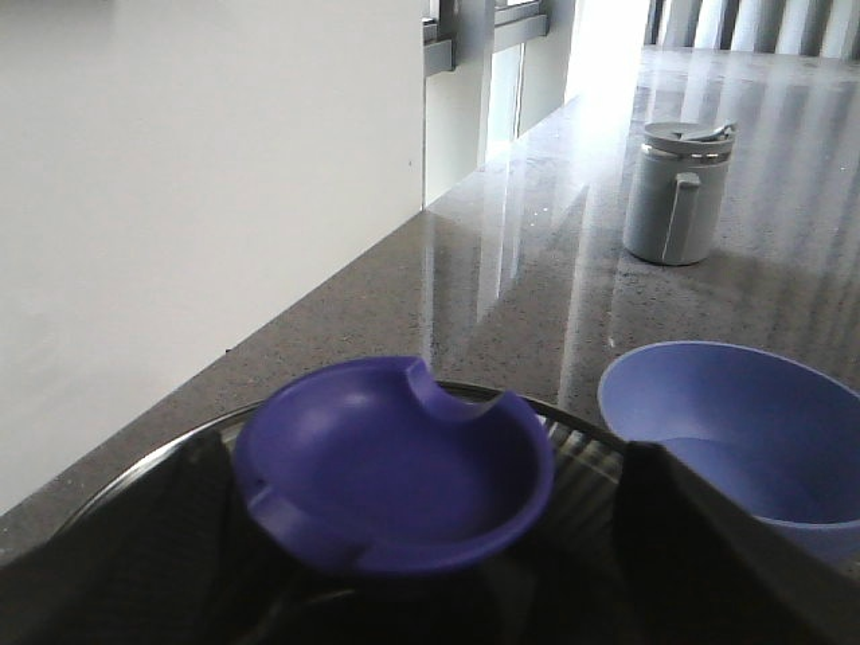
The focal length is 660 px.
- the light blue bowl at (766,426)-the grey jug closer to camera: light blue bowl
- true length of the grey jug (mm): 138
